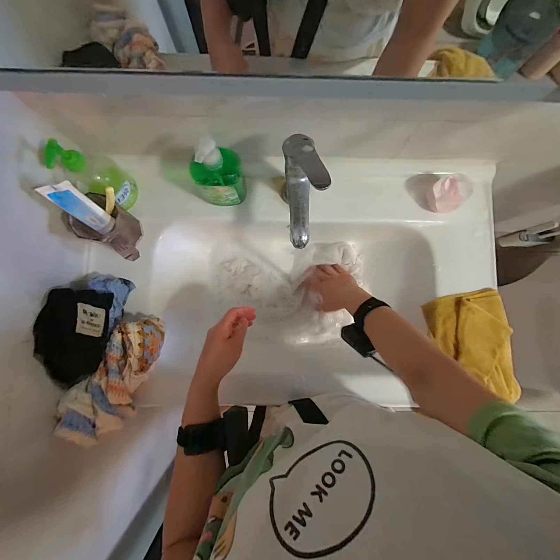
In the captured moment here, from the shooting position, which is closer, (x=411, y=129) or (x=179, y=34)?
(x=411, y=129)

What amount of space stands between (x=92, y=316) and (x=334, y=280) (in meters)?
0.446

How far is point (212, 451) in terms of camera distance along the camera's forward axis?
14.06 inches

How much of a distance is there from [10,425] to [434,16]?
0.832 metres

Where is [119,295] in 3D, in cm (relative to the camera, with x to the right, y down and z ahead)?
(-28.8, 2.7, 48.5)

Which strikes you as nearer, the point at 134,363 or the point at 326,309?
the point at 134,363

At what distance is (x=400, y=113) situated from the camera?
0.436m

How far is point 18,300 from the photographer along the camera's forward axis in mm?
378

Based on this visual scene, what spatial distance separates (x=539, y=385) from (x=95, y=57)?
1.707m

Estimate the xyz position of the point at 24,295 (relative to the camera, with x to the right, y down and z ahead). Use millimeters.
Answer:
(-365, 22, 386)

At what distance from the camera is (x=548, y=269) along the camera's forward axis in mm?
884

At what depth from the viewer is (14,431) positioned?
0.368m

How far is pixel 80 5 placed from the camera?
0.477 m

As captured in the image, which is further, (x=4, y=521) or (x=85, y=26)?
(x=85, y=26)

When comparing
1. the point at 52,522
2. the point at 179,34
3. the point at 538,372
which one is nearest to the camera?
the point at 52,522

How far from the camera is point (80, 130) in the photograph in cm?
44.1

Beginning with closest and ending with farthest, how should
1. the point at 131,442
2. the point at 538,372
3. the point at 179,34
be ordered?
the point at 131,442, the point at 179,34, the point at 538,372

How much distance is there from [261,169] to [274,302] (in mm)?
287

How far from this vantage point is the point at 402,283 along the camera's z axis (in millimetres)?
576

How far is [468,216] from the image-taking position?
0.530 metres

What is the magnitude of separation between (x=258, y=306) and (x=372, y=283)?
265 millimetres

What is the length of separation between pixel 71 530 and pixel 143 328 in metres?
0.371

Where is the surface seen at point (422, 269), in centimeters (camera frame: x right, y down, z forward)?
(29.1, -2.2, 55.0)
